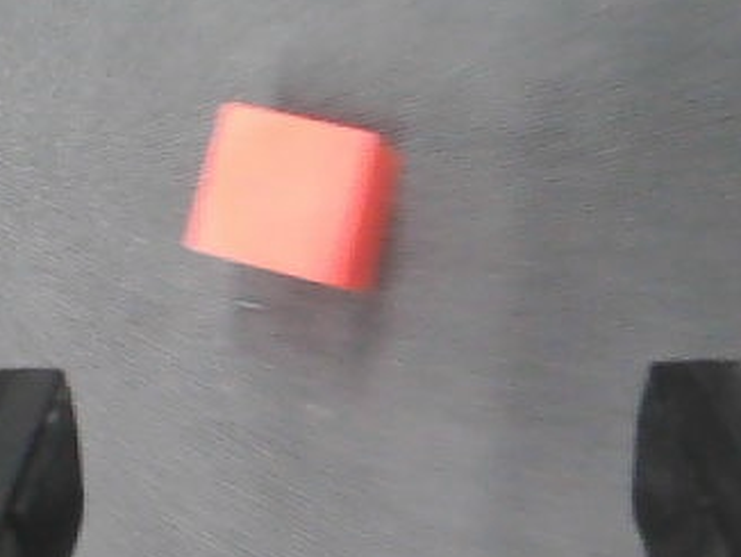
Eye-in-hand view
Question: Give the along-axis distance from the fingertip plane to the magnetic block at pixel column 294, row 192.
Answer: 12.9 centimeters

Question: Compute the lateral displacement of the magnetic block at pixel column 294, row 192 from the center of the fingertips.
Answer: left by 1.0 centimeters

